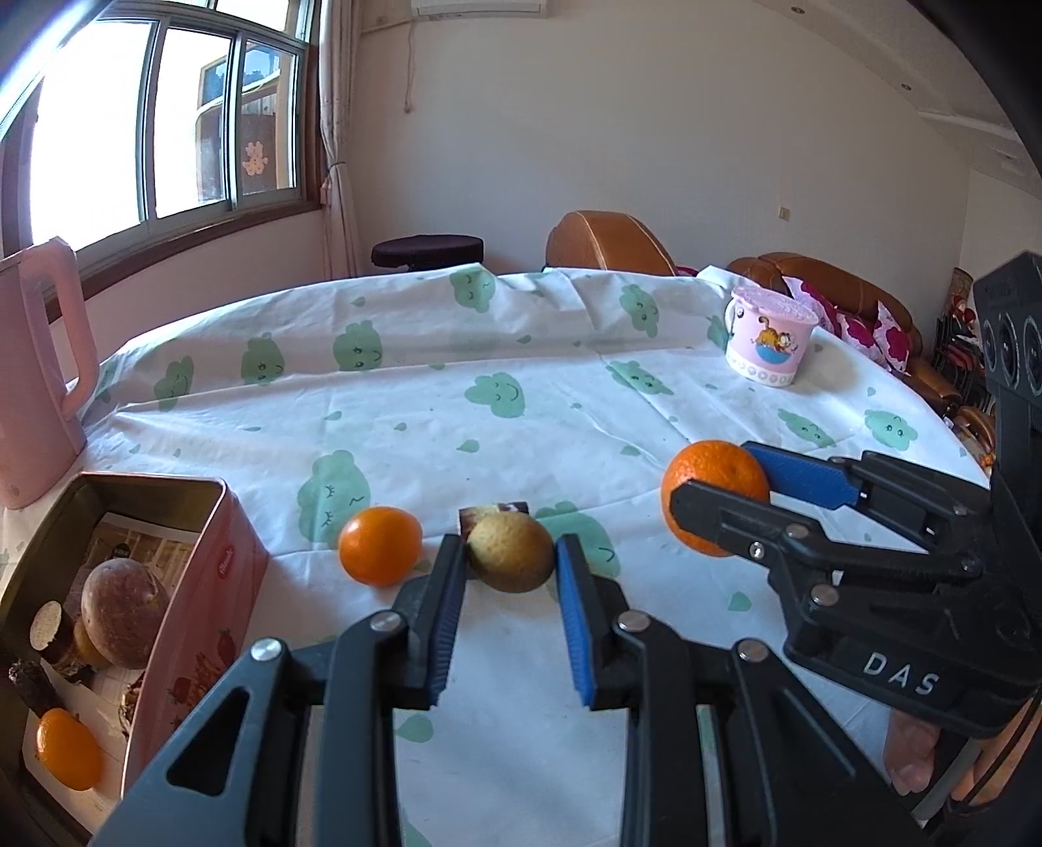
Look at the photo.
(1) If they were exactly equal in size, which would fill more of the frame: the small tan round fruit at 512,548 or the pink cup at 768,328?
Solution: the small tan round fruit
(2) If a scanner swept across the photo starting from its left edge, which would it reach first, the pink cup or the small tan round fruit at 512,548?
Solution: the small tan round fruit
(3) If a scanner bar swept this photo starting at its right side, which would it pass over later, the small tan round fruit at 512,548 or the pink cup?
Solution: the small tan round fruit
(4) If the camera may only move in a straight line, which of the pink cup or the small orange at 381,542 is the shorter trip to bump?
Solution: the small orange
